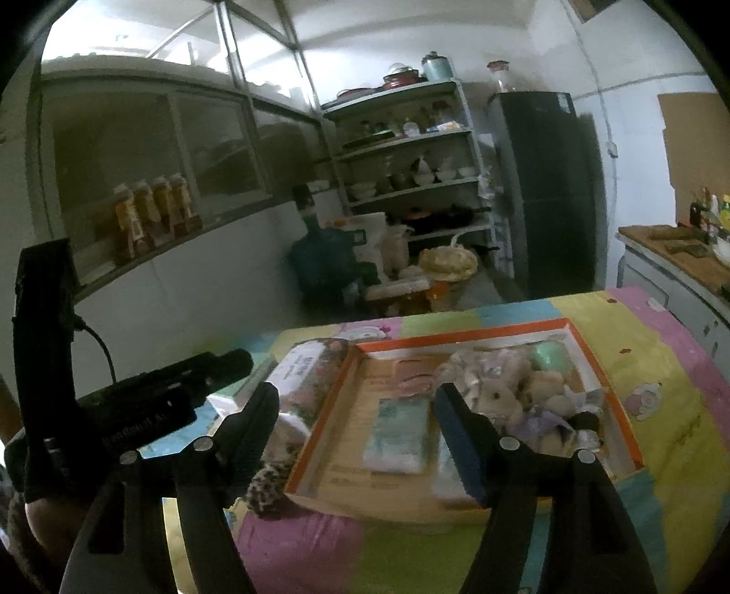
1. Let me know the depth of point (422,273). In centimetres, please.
I'd say 126.5 cm.
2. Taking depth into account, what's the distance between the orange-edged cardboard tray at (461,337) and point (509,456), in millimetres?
Somewhere around 286 mm.
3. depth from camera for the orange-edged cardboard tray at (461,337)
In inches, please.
13.4 in, roughly.
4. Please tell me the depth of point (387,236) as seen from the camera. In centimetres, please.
Roughly 141.7 cm.
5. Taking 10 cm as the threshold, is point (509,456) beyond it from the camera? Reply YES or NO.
NO
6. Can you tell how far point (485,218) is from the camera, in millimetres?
It's 1826 mm away.
